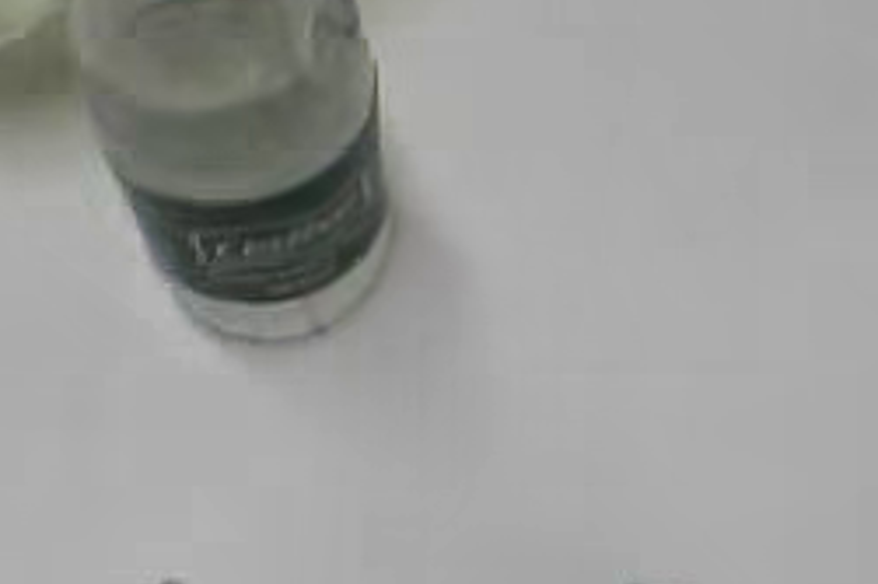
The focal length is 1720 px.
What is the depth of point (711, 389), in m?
0.423
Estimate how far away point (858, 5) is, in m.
0.472
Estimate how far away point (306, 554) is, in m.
0.410
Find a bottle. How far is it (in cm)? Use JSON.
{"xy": [225, 57], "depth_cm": 33.6}
